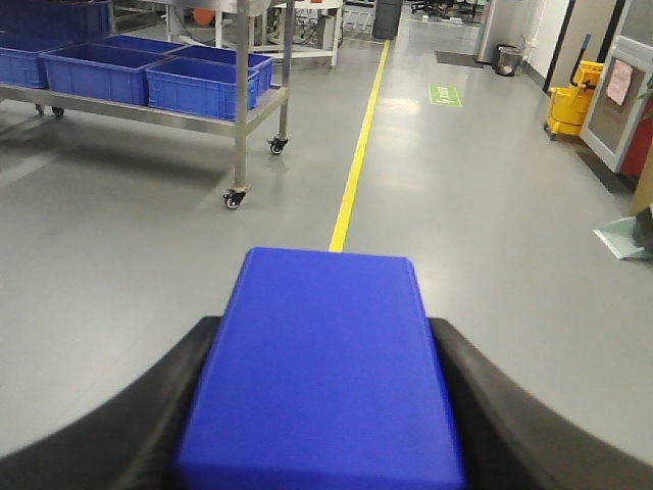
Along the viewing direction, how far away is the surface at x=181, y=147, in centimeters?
~279.8 cm
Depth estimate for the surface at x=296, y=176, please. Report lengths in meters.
~2.623 m
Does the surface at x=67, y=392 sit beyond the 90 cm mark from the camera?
yes
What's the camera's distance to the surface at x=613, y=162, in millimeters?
~2869 mm
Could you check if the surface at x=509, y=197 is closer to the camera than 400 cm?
yes
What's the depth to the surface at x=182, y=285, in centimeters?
~174.2 cm
